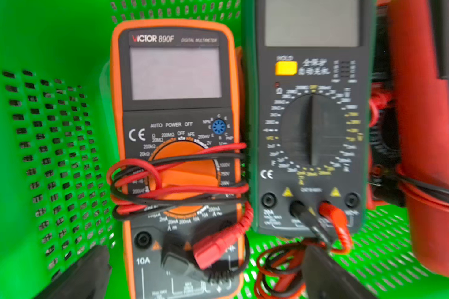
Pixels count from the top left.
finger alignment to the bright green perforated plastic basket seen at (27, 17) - 9.7cm to the left / 9.4cm up
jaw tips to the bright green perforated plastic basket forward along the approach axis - 6.6cm
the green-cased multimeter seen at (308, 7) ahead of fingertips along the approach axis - 9.0cm
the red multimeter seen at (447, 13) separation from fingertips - 19.8cm
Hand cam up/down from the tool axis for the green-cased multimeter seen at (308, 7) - Up
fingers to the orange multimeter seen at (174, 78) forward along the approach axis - 6.5cm
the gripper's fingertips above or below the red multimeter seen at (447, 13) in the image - Below
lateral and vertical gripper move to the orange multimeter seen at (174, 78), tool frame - 1.9cm to the left / 6.4cm up
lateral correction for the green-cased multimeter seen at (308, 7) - Right
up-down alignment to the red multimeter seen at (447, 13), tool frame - 9.7cm up
